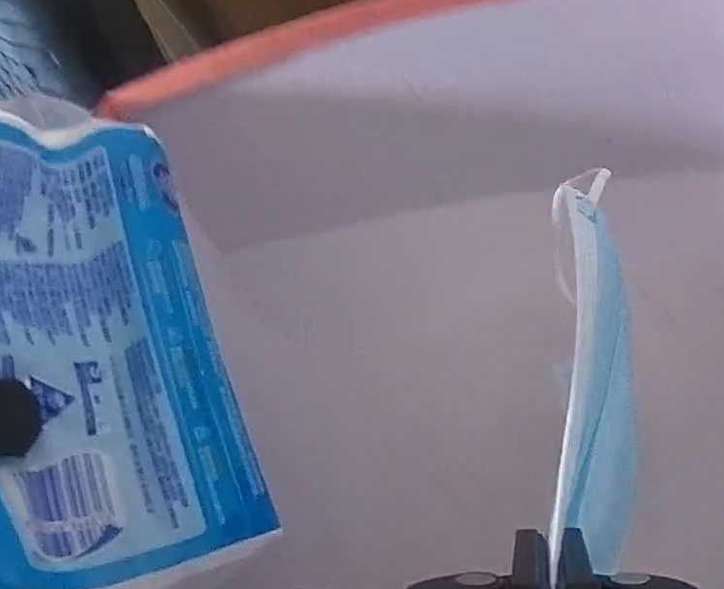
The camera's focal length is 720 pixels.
Question: Judging from the image, how far is the point at (257, 286) from the point at (642, 239)? Answer in inches.
Answer: 7.5 in

Question: Judging from the image, how far is the point at (407, 112) from the point at (530, 300)? Answer in inches.
Answer: 3.9 in

Question: Judging from the image, how far is the point at (390, 119) from the point at (719, 10)? Answer in inches.
Answer: 5.8 in

Question: distance from camera to the point at (390, 119)? Answer in inches.
Answer: 12.5 in

Question: Relative to the camera, is the point at (257, 286) farther off than the point at (642, 239)?
Answer: yes

Question: Measured from the camera, is the point at (407, 112) farther than the point at (330, 509)?
Answer: yes

Question: Could you estimate how far the point at (530, 300) is from the camera? Answer in inches.
Answer: 11.4 in

